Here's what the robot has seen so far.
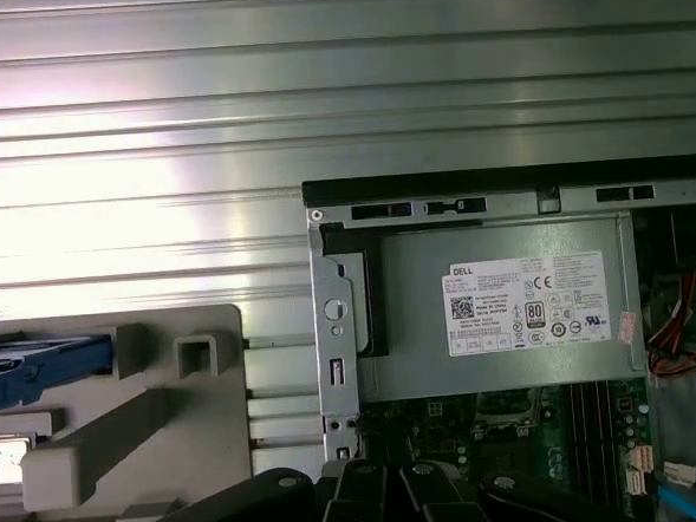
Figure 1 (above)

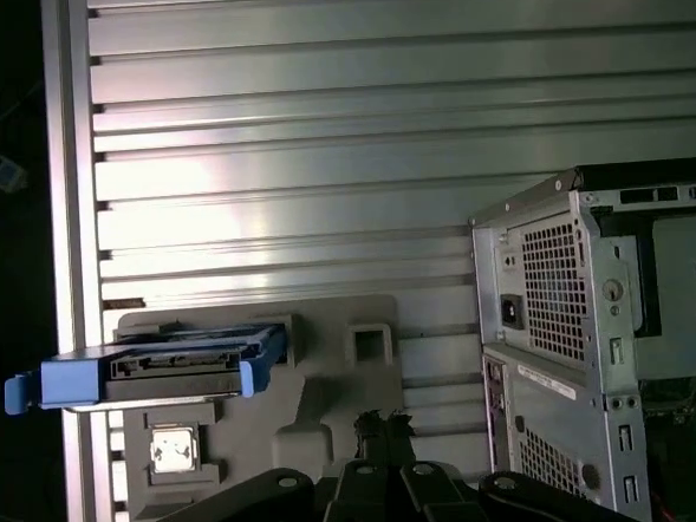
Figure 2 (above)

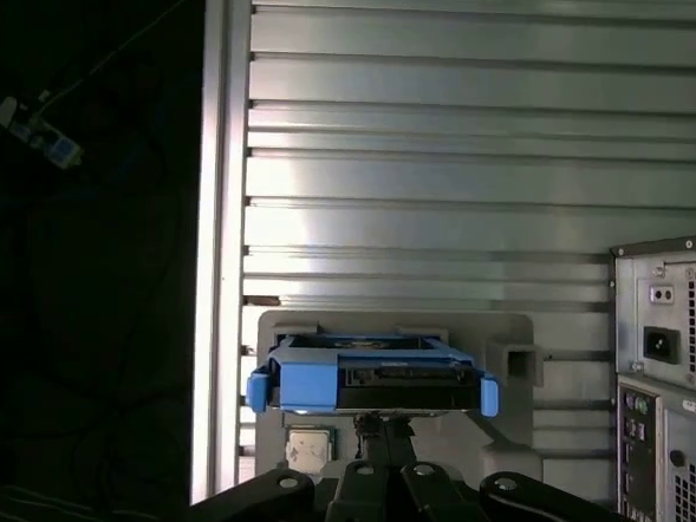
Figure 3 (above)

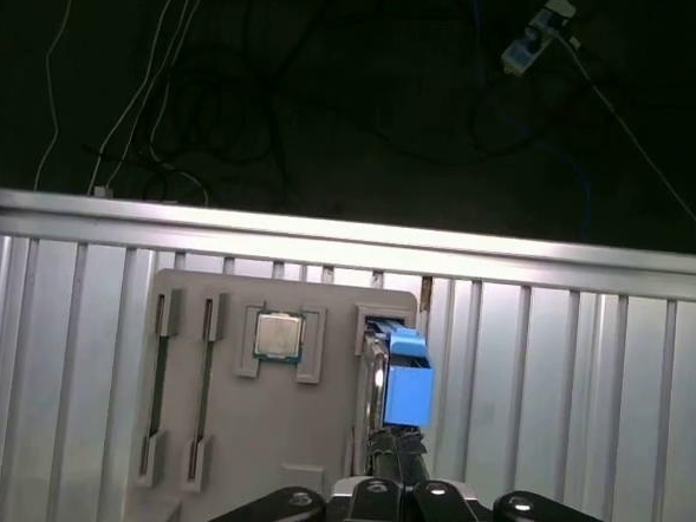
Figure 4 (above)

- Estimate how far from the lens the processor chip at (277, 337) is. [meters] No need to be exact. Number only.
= 0.35
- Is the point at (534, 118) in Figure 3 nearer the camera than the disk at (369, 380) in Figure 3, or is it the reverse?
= disk at (369, 380) in Figure 3
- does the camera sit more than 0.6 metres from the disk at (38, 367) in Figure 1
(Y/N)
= N
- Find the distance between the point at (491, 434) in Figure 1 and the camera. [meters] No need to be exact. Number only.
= 0.35
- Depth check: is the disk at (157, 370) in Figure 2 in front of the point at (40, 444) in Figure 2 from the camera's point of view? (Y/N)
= Y
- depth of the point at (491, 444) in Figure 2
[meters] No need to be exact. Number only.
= 0.36
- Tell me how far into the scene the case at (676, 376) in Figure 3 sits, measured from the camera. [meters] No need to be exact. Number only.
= 0.32
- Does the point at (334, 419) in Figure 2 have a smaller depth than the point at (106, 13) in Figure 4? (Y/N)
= Y
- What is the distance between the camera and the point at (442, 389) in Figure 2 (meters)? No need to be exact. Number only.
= 0.37
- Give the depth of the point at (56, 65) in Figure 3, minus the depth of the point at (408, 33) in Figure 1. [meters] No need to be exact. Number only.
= 0.81
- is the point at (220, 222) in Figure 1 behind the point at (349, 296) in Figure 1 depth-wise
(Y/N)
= Y
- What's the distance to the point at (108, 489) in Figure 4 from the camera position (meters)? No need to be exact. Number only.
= 0.37
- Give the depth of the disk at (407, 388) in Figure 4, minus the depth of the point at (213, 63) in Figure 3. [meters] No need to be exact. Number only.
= -0.16
